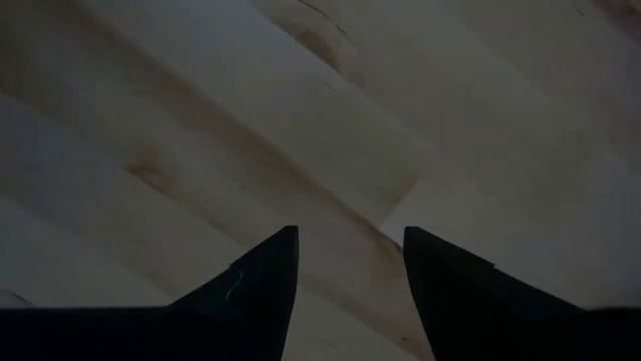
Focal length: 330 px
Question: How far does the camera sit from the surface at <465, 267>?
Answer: Around 7.4 centimetres.

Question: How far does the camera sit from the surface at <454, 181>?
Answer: Around 15.2 centimetres.

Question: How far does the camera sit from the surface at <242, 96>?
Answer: Around 14.2 centimetres.

